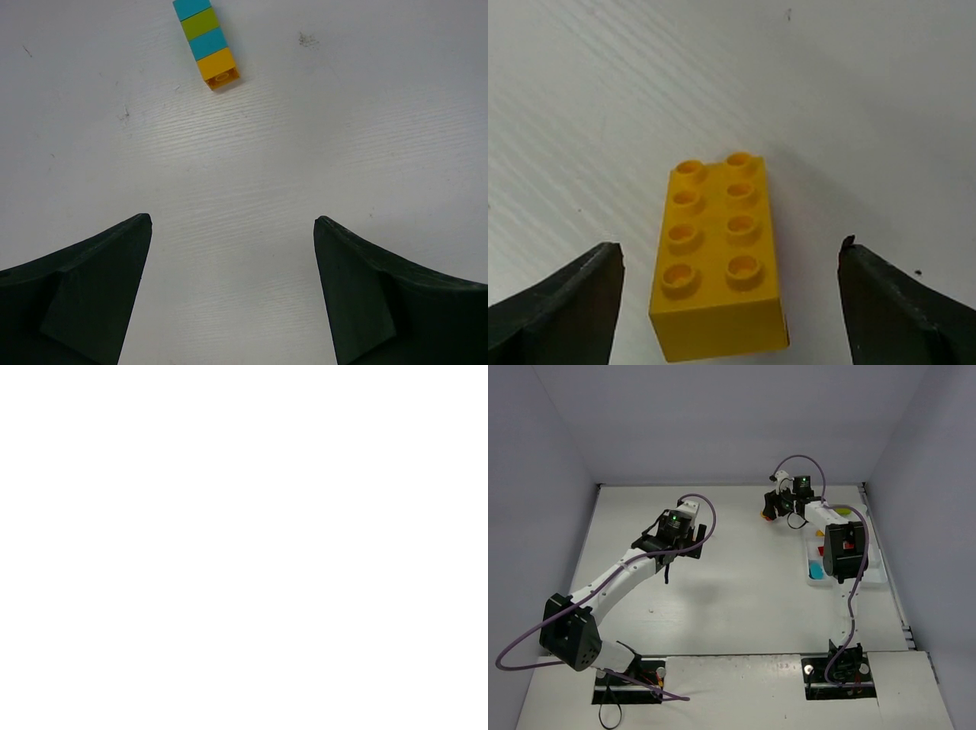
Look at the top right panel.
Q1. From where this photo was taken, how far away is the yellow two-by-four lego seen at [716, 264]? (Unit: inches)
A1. 5.4 inches.

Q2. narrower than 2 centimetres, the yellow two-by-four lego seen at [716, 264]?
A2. No.

